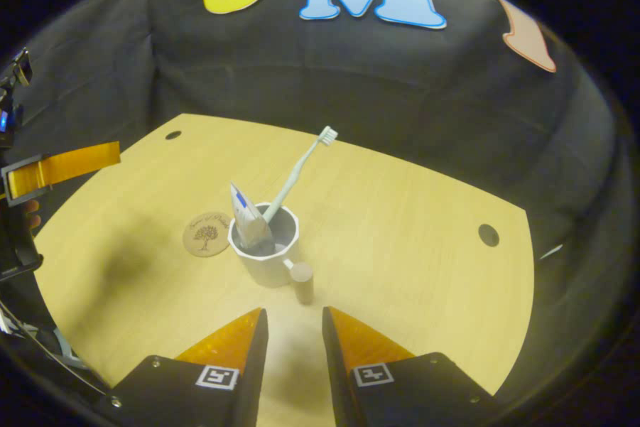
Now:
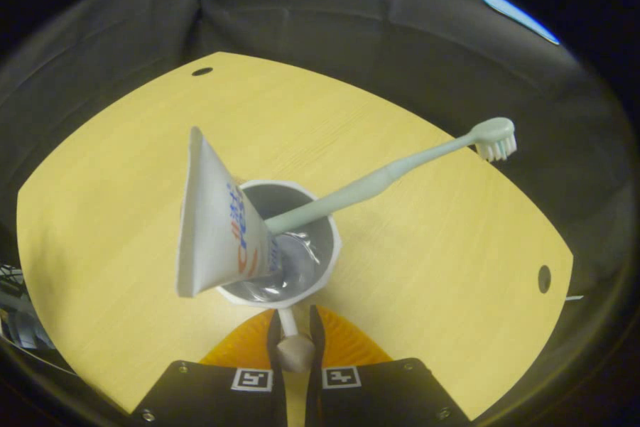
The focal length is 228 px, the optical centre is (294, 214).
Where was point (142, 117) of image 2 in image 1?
[134, 178]
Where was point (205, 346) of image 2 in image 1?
[216, 326]
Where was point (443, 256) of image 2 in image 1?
[374, 234]
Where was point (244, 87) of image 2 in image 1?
[209, 146]
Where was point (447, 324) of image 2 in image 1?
[394, 280]
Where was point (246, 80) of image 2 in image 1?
[210, 140]
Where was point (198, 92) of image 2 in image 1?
[174, 154]
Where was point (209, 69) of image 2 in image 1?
[179, 132]
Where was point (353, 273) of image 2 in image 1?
[307, 256]
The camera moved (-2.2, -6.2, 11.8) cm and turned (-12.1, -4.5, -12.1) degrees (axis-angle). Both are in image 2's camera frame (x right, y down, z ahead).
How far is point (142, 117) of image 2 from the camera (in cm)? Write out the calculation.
Match in image 1: (134, 178)
Lens distortion: too large to triangulate
Depth ≈ 35.9 cm
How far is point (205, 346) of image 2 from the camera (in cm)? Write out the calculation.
Match in image 1: (216, 326)
Lens distortion: too large to triangulate
Depth ≈ 18.2 cm
